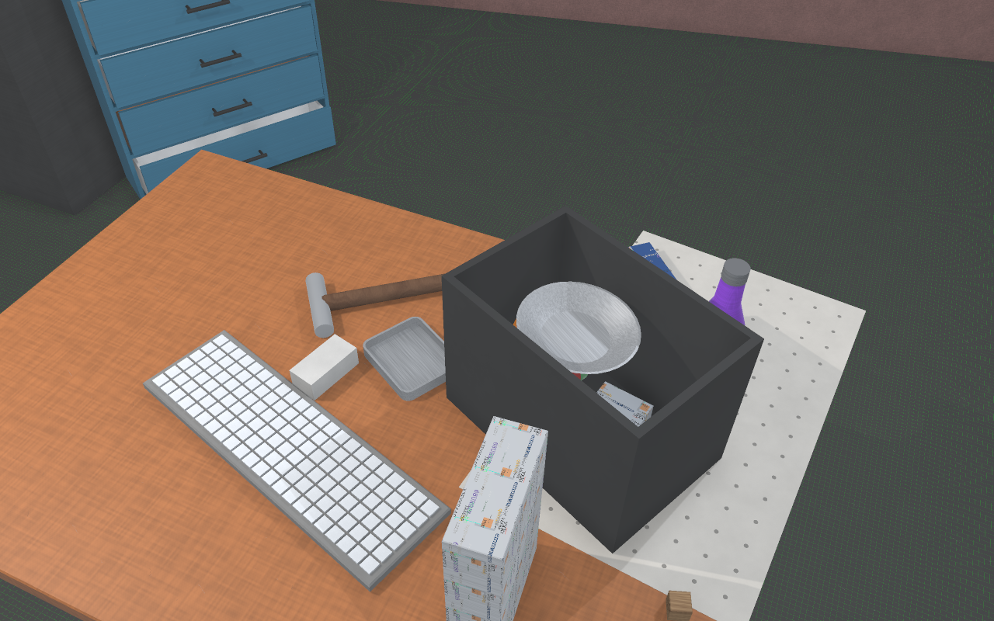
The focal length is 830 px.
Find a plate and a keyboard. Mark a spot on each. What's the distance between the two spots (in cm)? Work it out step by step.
Plate: pixel (580, 326), depth ≈ 99.3 cm
Keyboard: pixel (300, 457), depth ≈ 101.4 cm
Offset across the image ≈ 37.5 cm
Depth offset = 101.4 - 99.3 = 2.1 cm
Straight-line distance = √(offset across the image² + depth offset²) = √(37.5² + 2.1²) = 37.6 cm
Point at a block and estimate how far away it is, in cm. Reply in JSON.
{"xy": [679, 605], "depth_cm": 88.2}
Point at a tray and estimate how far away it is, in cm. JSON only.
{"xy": [408, 357], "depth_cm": 115.0}
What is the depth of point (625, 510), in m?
0.890
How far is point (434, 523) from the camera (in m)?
0.958
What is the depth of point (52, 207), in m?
2.396
